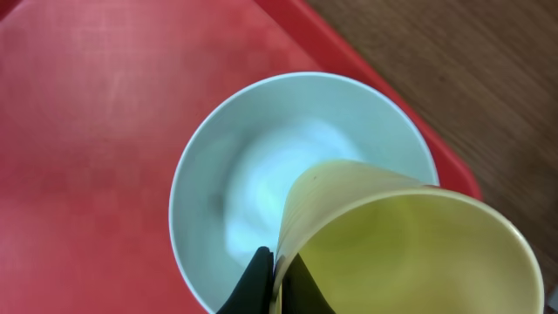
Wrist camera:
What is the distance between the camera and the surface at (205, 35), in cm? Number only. 16.0
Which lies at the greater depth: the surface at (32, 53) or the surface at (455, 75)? surface at (455, 75)
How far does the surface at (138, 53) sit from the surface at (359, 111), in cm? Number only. 12.3
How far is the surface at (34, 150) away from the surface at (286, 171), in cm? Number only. 13.6
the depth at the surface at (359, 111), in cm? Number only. 13.7
